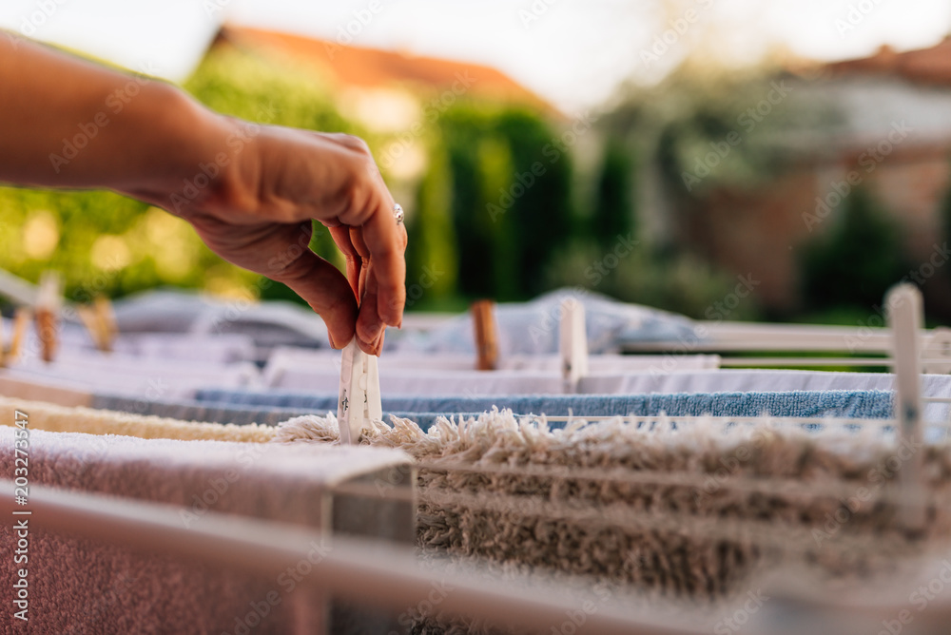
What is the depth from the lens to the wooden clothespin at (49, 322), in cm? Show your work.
Opposite edges: (51, 271), (42, 360)
Actual span parallel to the image plane ≈ 21.4 cm
Span in the image = √((51 − 42)² + (360 − 271)²) = 89 px
Focal length ≈ 660 px
Distance from the camera = focal length × actual span / span in the image = 660 × 21.4 / 89 = 158.7 cm
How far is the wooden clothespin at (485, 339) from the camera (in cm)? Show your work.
Opposite edges: (482, 299), (489, 370)
Actual span parallel to the image plane ≈ 13.2 cm
Span in the image = √((489 − 482)² + (370 − 299)²) = 71 px
Distance from the camera = focal length × actual span / span in the image = 660 × 13.2 / 71 = 122.7 cm
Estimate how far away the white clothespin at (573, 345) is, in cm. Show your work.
Opposite edges: (569, 297), (576, 391)
Actual span parallel to the image plane ≈ 13.0 cm
Span in the image = √((576 − 569)² + (391 − 297)²) = 94 px
Distance from the camera = focal length × actual span / span in the image = 660 × 13.0 / 94 = 91.3 cm
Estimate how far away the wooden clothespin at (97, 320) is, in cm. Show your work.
Opposite edges: (83, 305), (109, 351)
Actual span parallel to the image plane ≈ 15.8 cm
Span in the image = √((109 − 83)² + (351 − 305)²) = 53 px
Distance from the camera = focal length × actual span / span in the image = 660 × 15.8 / 53 = 196.8 cm
